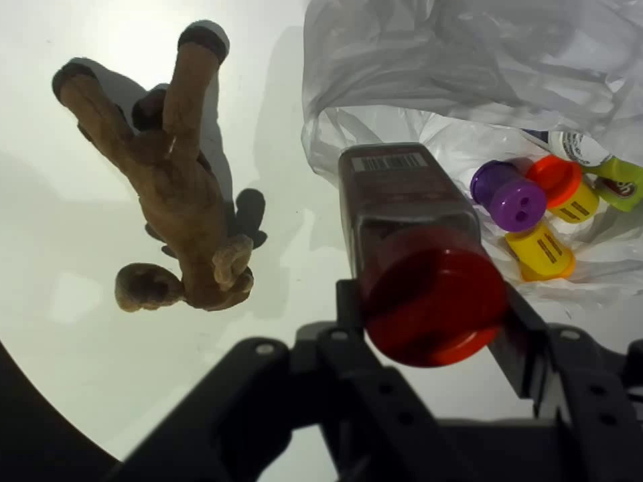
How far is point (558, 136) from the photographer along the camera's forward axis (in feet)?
1.192

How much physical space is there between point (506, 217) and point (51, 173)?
36.6cm

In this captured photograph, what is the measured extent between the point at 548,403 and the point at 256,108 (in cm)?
32.7

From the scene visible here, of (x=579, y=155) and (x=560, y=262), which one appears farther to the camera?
(x=560, y=262)

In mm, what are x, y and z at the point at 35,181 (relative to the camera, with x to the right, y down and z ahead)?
(-226, -47, 395)

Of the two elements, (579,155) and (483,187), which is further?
(483,187)

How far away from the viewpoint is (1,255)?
1.390 ft

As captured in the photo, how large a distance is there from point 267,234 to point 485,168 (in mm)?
203

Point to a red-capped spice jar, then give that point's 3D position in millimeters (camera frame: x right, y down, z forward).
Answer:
[417,242], at (28, 0, 142)

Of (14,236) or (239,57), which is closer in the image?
(239,57)

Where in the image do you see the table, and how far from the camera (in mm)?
(73, 375), 498 mm

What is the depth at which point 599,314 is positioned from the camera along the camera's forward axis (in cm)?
57.1

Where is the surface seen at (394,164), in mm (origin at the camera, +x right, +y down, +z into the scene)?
(30, -31, 198)

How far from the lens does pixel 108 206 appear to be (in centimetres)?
41.4

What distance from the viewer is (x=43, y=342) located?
47.4 centimetres

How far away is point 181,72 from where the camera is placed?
329mm

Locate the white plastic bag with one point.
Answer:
[474,61]

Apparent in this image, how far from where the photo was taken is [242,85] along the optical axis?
0.377 metres

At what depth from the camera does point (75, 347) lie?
0.481m

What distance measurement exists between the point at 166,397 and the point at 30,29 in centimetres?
36.3
